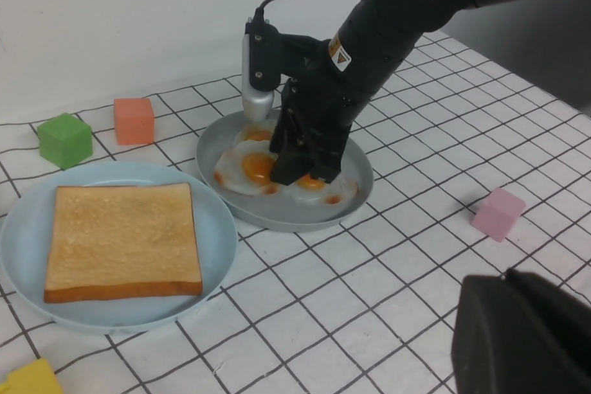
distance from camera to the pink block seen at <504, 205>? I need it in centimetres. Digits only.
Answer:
61.8
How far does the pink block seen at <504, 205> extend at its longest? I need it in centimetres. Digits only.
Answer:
5.3
